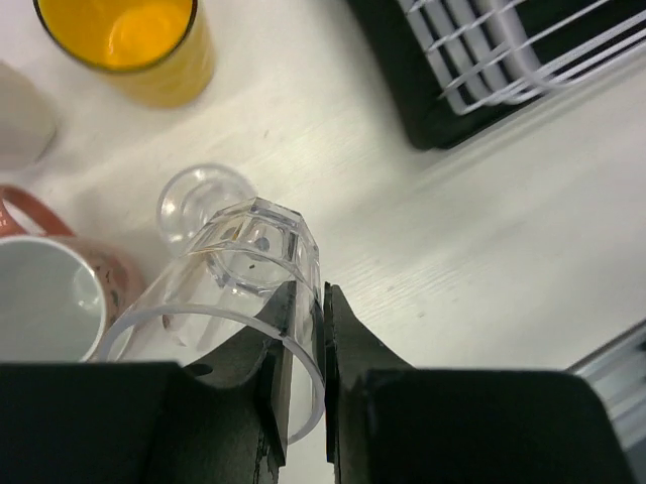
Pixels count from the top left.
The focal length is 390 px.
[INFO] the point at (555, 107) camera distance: 341 millimeters.
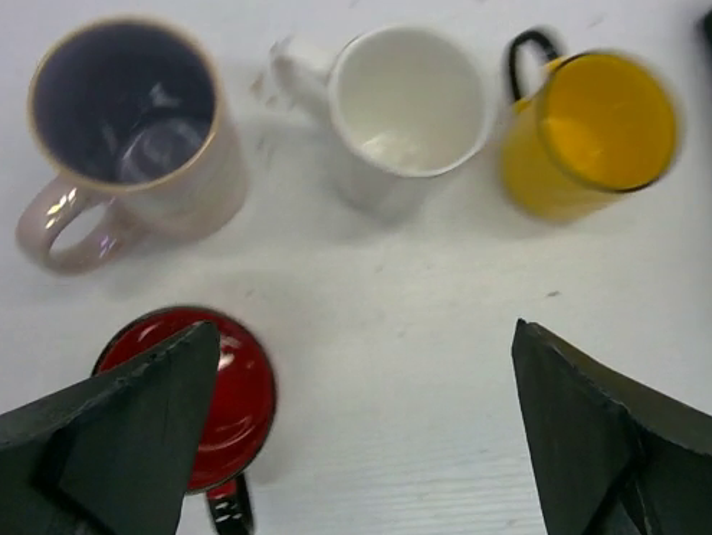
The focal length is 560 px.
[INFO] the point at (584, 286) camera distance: 383 millimeters.
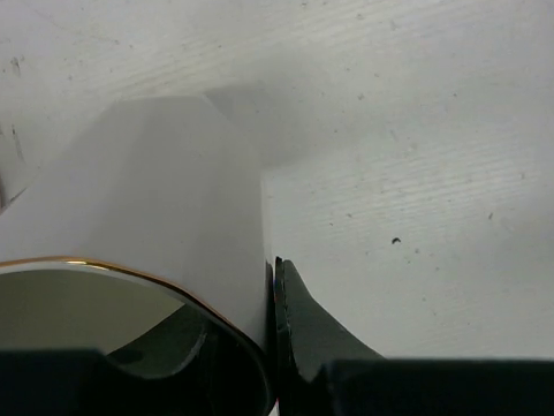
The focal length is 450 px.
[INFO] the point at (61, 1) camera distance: 223 millimeters.
